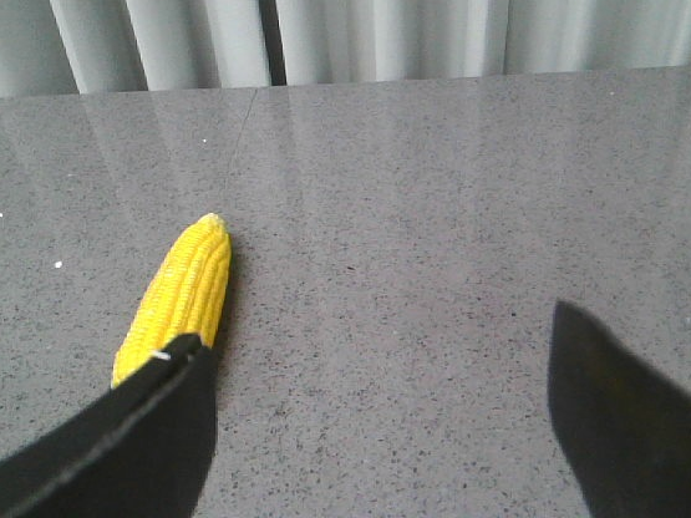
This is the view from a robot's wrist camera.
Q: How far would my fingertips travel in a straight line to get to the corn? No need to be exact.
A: Approx. 11 inches.
